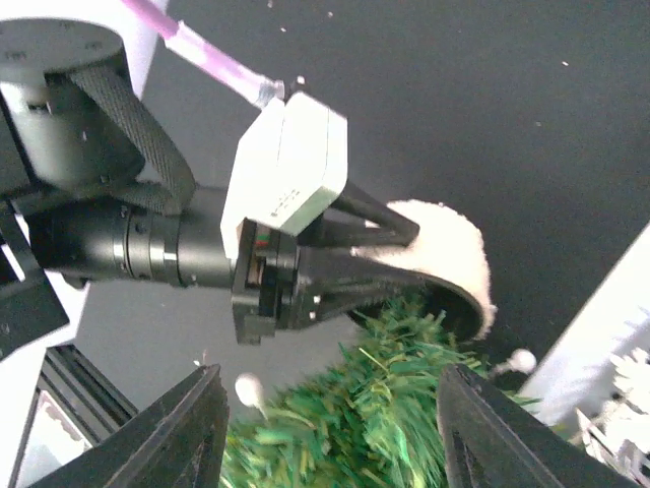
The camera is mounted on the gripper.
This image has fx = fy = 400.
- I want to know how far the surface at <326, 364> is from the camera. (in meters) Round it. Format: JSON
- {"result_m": 0.37}
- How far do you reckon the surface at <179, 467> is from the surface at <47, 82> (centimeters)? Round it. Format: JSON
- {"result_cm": 14}
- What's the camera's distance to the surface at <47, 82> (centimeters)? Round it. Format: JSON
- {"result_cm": 14}
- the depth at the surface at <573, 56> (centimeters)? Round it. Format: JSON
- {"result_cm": 28}
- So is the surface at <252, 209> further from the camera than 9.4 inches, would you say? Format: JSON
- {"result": false}
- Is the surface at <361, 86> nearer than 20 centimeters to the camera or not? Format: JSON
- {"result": false}
